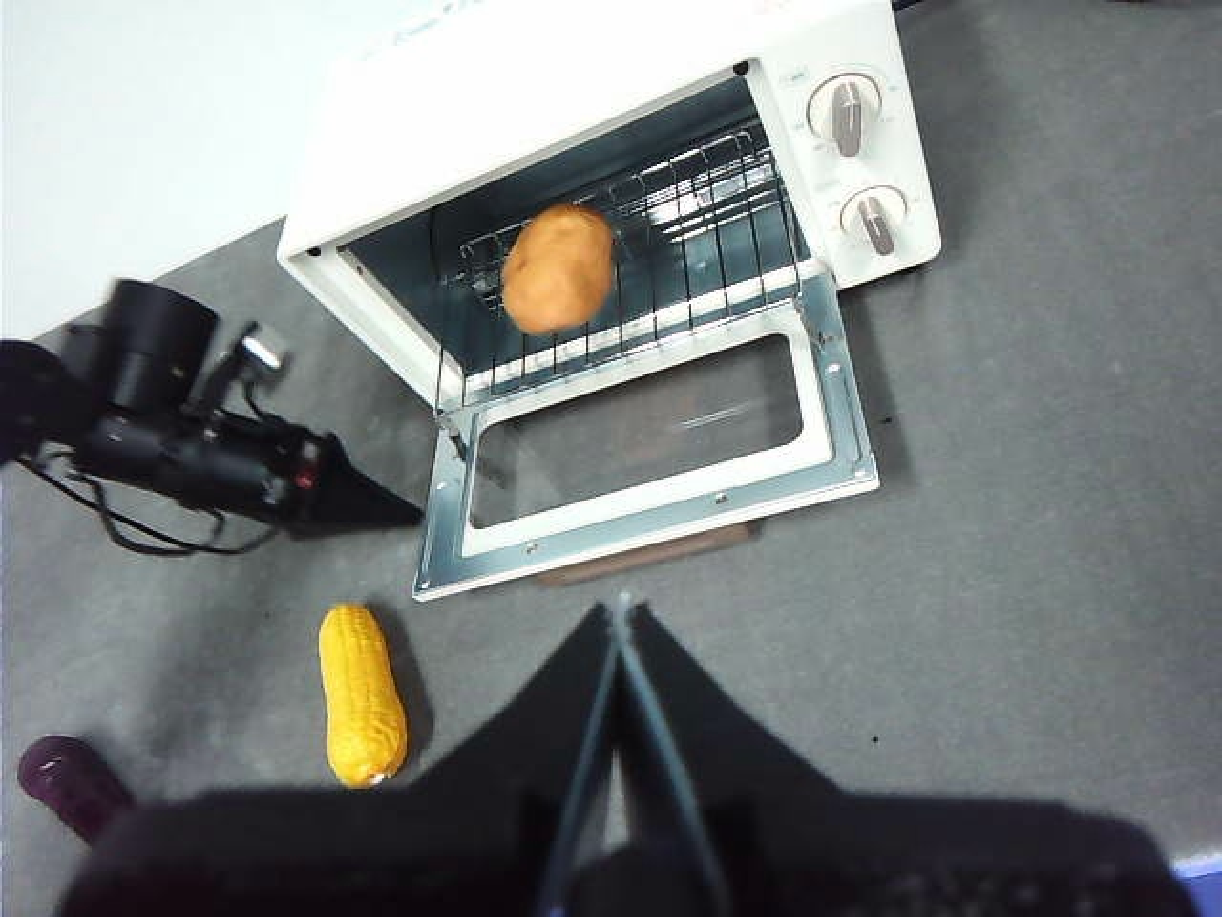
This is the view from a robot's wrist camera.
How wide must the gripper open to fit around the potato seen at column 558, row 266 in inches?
2.6 inches
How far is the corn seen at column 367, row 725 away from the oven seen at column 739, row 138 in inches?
17.3 inches
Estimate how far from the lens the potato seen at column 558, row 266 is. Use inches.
20.1 inches
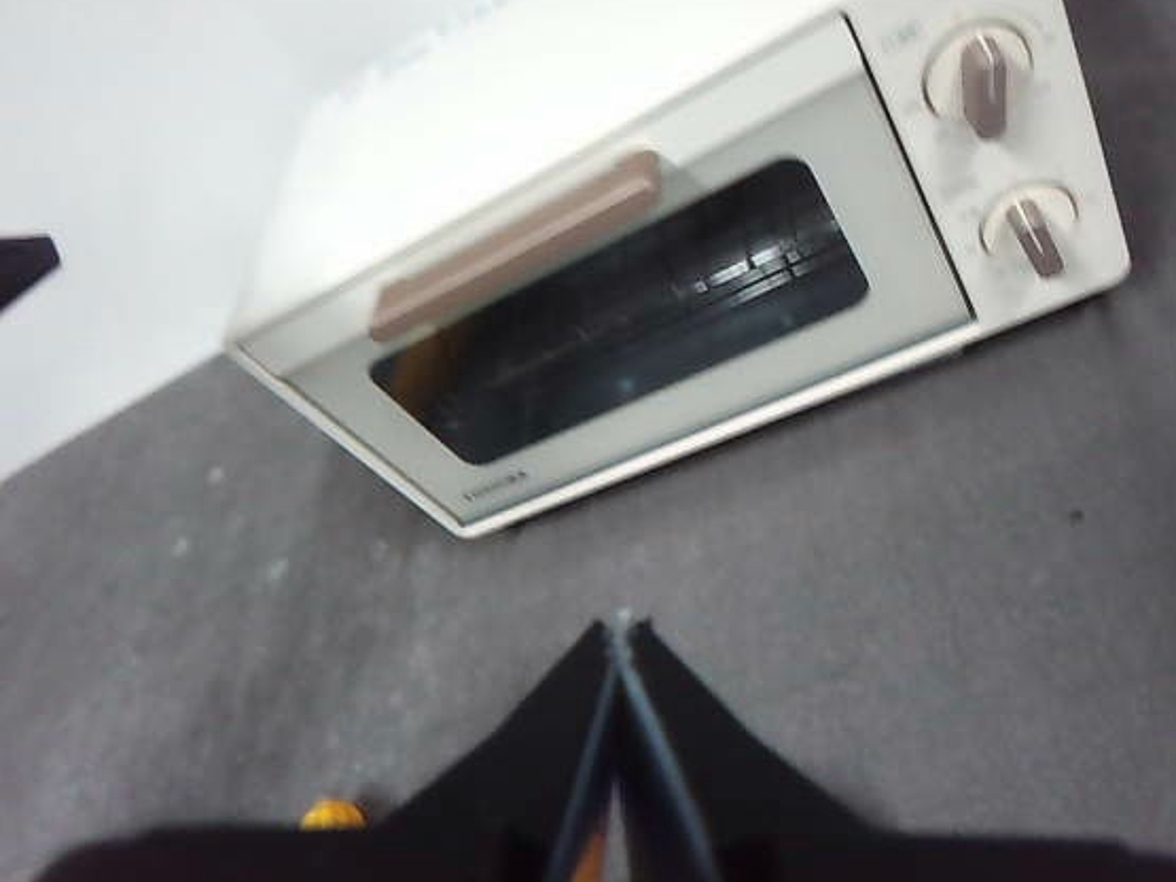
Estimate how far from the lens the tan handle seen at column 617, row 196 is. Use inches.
13.5 inches
